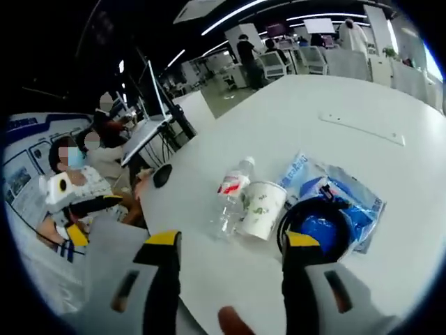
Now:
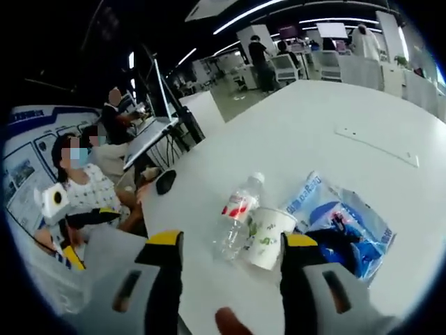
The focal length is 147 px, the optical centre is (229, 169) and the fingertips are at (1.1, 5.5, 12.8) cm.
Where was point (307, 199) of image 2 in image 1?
[296, 176]
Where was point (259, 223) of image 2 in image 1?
[251, 195]
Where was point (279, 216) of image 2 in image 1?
[268, 188]
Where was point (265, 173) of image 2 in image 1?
[255, 157]
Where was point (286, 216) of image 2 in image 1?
[275, 187]
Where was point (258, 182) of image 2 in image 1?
[249, 164]
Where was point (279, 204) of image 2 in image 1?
[269, 179]
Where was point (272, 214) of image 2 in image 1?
[263, 186]
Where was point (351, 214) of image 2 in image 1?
[339, 186]
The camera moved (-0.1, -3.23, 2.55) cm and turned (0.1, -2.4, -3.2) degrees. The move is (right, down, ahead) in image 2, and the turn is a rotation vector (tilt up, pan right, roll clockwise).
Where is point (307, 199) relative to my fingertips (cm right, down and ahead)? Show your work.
Match in image 1: (296, 176)
Lens distortion: too large to triangulate
Estimated depth ≈ 23.3 cm
Right of the camera ≈ 14.1 cm
Down from the camera ≈ 5.3 cm
Offset = (right, down, depth) - fingertips = (14.1, 5.3, 23.3) - (1.1, 5.5, 12.8) = (13.0, -0.2, 10.5) cm
Between the fingers? no
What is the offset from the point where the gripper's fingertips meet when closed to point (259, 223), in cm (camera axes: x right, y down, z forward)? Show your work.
Match in image 1: (251, 195)
Lens distortion: too large to triangulate
Estimated depth ≈ 19.1 cm
Right of the camera ≈ 4.2 cm
Down from the camera ≈ 7.5 cm
Offset = (right, down, depth) - fingertips = (4.2, 7.5, 19.1) - (1.1, 5.5, 12.8) = (3.1, 2.0, 6.3) cm
Between the fingers? no
